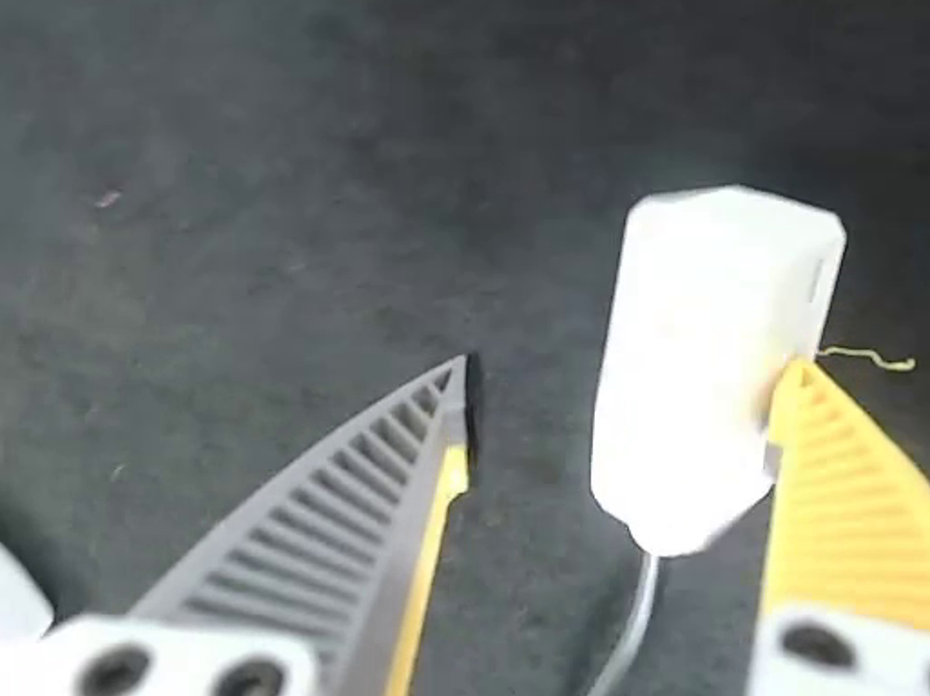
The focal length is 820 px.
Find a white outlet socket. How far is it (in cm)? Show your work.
Pixel: (711, 347)
Opposite edges: (652, 554), (747, 189)
Size in pixels = √((747 - 652)² + (554 - 189)²) = 377 px
Actual size ≈ 6.2 cm
Depth = focal length × actual size / size in pixels = 820 × 6.2 / 377 = 13.5 cm
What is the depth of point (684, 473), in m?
0.13
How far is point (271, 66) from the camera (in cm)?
17.6
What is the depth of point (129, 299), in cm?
20.2
